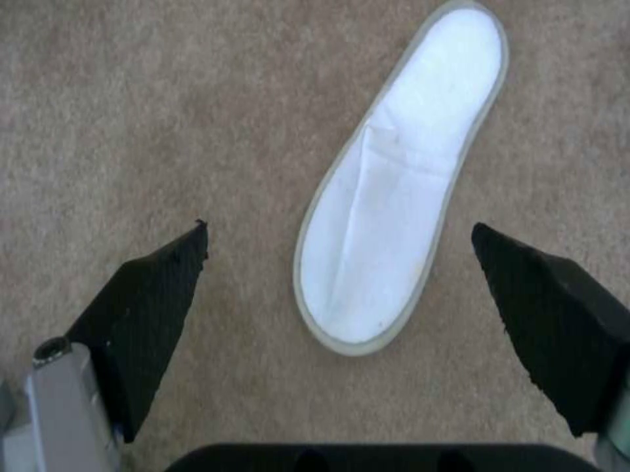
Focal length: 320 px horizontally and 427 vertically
- which nearer point column 333, row 95 or the slipper located at column 401, row 183: the slipper located at column 401, row 183
- range to point column 577, row 122: 28.8 centimeters
- camera-to-point column 398, row 157 distance: 27.1 centimeters
- camera-nearest of point column 65, row 270 and point column 499, row 419: point column 499, row 419
- depth at point column 90, row 68: 34.9 centimeters
- depth to point column 441, row 213: 27.0 centimeters
- distance between the slipper located at column 401, row 183 and point column 398, row 157: 1.7 centimeters
